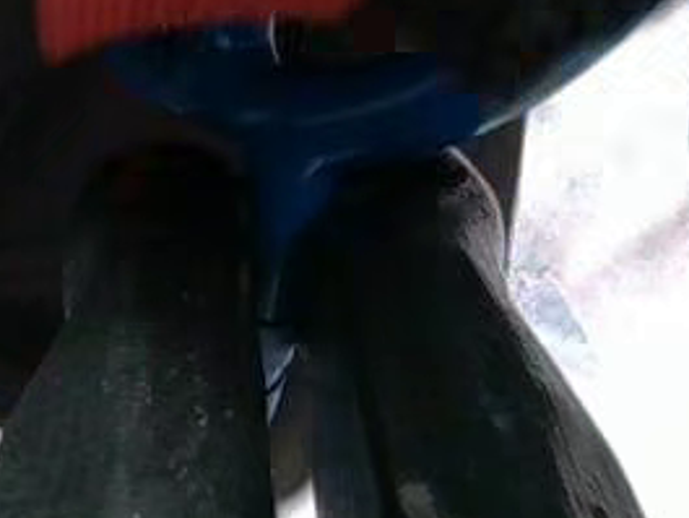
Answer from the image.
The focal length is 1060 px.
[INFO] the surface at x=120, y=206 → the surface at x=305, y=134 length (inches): 0.6
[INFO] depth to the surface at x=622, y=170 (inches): 37.5
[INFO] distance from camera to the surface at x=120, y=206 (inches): 3.1
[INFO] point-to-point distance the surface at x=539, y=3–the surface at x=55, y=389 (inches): 1.5
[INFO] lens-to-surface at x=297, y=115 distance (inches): 3.2
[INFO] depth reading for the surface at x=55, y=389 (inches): 2.5
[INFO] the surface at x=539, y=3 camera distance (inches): 2.4
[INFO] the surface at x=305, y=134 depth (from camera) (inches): 3.2
